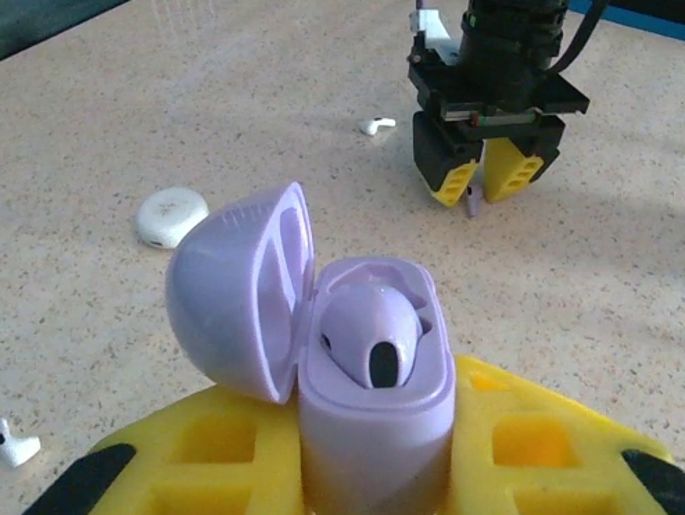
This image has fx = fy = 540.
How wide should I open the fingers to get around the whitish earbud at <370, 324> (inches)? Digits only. 0.5
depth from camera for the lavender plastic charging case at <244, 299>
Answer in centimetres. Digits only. 6.0
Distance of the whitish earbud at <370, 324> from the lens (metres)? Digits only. 0.065
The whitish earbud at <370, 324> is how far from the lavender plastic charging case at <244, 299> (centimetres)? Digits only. 1.6
